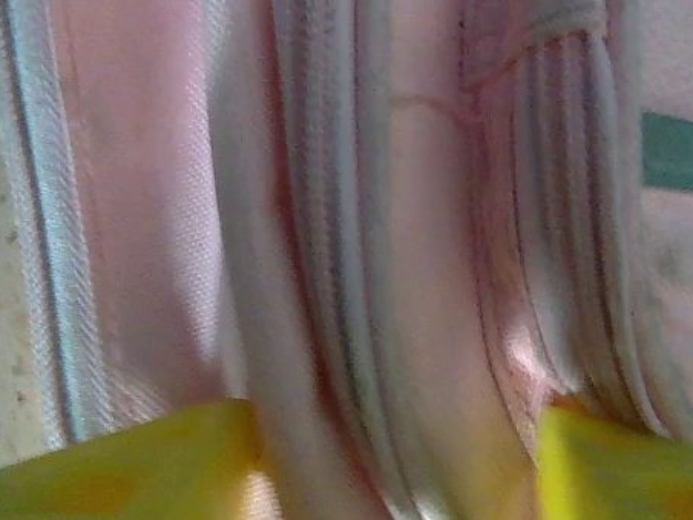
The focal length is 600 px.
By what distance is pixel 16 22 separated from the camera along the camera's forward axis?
0.086m

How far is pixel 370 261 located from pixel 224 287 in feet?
0.077

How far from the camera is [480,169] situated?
9.2cm

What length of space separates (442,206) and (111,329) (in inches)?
2.11

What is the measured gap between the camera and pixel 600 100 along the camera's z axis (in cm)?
7.5

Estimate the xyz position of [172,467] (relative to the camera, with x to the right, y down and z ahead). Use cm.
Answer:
(-2.0, 2.4, 7.3)

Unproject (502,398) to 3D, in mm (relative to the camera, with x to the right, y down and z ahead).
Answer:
(25, 22, 97)

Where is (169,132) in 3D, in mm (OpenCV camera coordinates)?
(-27, -20, 92)

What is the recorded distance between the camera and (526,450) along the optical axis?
0.327ft

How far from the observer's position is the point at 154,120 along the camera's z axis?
0.302 ft

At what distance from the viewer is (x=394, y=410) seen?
0.087m

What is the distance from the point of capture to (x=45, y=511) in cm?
6.6

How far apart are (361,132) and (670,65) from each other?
9.1 centimetres

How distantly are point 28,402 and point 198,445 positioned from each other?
0.064 metres

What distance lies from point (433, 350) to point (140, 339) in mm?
45

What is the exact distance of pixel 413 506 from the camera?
92 mm

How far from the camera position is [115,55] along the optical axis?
9.0 cm

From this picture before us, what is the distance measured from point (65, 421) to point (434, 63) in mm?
80
